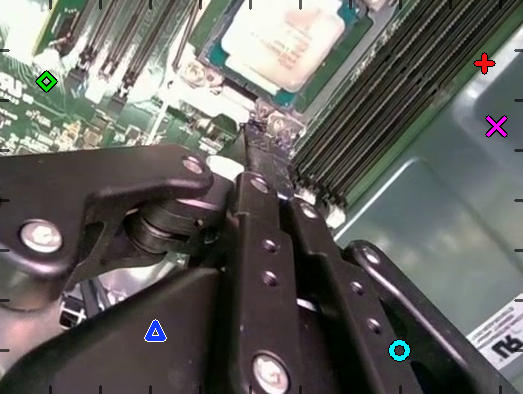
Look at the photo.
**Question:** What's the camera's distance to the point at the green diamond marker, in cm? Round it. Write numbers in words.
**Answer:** Twenty centimetres

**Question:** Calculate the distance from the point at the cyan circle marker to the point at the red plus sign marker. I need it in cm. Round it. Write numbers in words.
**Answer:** Eighteen centimetres

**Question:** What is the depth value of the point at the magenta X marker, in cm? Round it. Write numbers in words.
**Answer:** Twenty centimetres

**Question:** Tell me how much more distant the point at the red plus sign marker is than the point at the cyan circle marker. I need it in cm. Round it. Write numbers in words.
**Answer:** Fourteen centimetres

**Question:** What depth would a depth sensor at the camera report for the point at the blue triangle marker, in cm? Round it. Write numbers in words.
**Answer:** Seven centimetres

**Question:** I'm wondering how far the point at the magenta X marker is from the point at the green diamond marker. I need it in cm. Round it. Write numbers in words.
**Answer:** Twenty centimetres

